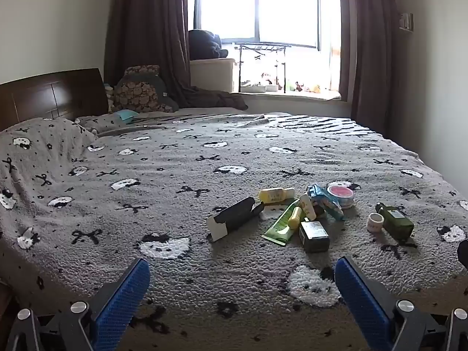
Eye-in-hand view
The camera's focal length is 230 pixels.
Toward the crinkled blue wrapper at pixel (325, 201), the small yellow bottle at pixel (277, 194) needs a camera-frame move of 85 millimetres right, 13 millimetres down and 66 millimetres back.
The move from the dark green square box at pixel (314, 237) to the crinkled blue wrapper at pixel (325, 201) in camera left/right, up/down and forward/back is 44 millimetres right, 56 millimetres up and 70 millimetres forward.
